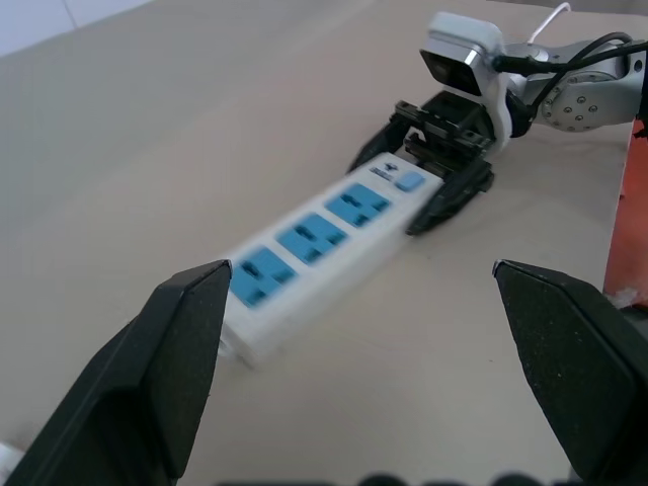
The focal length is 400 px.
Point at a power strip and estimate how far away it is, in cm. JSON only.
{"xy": [305, 262], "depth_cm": 24.2}
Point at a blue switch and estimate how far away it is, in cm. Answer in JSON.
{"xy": [410, 179], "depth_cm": 28.4}
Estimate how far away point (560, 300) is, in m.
0.075
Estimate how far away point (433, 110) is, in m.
0.297
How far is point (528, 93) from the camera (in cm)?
31.0
